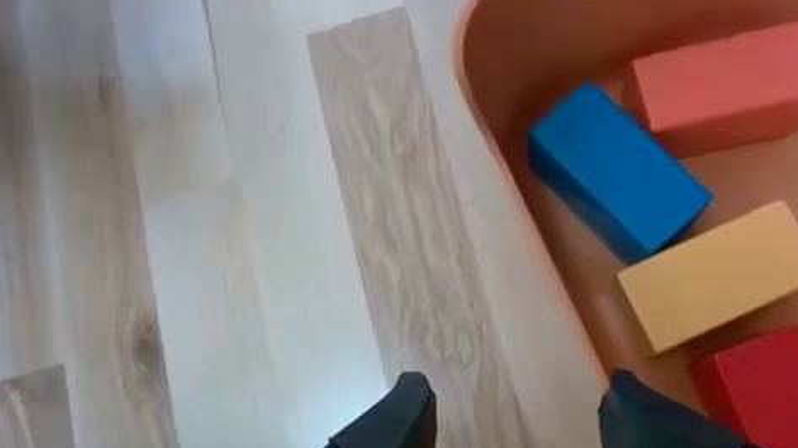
Laying a cloth over one half of the frame, left or right, which half leaves the blue block at [627, 189] covered?
A: right
B: left
A
To push the yellow-orange block at [715, 277] off the nearer of the photo's left and right edges, which side of it do I poke, right or left?
A: right
B: left
B
